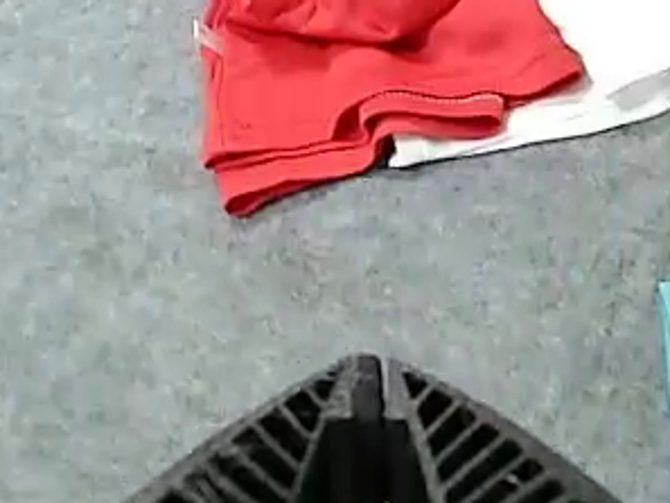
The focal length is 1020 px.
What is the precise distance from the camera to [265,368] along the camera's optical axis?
0.390 metres

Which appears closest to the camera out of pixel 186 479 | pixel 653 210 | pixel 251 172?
pixel 186 479

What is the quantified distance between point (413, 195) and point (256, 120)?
9.2cm

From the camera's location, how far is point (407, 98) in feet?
1.423

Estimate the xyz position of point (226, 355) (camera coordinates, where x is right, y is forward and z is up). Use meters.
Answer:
(-0.042, 0.402, -0.040)

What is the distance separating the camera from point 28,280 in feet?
1.560

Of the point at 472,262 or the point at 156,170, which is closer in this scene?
the point at 472,262

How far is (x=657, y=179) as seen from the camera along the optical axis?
37.9 cm

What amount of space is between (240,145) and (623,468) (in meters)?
0.227

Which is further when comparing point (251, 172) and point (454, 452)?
point (251, 172)

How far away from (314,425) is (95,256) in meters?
0.361

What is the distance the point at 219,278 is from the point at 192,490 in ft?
1.064

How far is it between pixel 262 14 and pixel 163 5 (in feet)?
0.347

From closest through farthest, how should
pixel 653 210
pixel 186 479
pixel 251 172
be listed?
pixel 186 479, pixel 653 210, pixel 251 172

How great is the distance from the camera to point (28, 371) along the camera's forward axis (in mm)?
442

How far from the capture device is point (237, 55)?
0.492 meters

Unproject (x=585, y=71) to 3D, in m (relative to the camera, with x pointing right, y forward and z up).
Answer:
(0.105, 0.418, 0.075)

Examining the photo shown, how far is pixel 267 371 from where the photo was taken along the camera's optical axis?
0.390 m

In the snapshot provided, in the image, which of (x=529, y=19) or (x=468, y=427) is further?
(x=529, y=19)

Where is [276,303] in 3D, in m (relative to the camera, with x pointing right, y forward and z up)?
(-0.023, 0.408, -0.020)

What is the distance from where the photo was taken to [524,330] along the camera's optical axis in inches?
14.00

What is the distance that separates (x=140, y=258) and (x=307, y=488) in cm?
35.3

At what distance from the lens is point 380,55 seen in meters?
0.457
